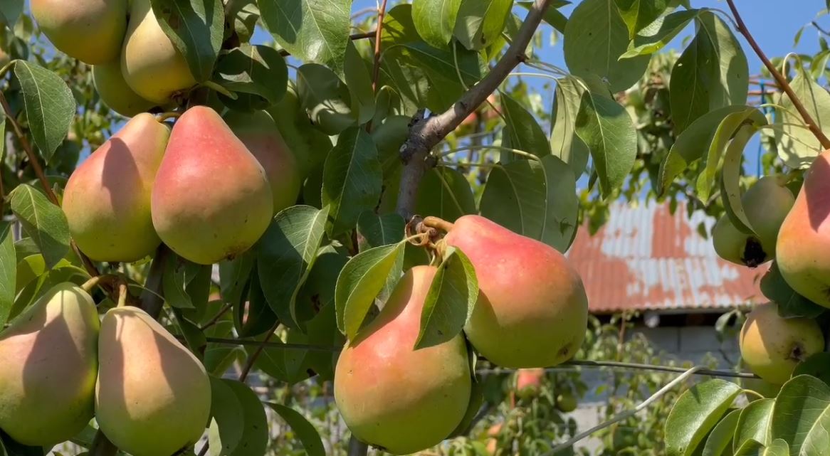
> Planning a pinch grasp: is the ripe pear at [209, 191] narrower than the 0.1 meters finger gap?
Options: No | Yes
Yes
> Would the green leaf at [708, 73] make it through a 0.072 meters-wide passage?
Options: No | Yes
Yes
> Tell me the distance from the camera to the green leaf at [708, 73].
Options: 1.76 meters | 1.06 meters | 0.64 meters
1.06 meters
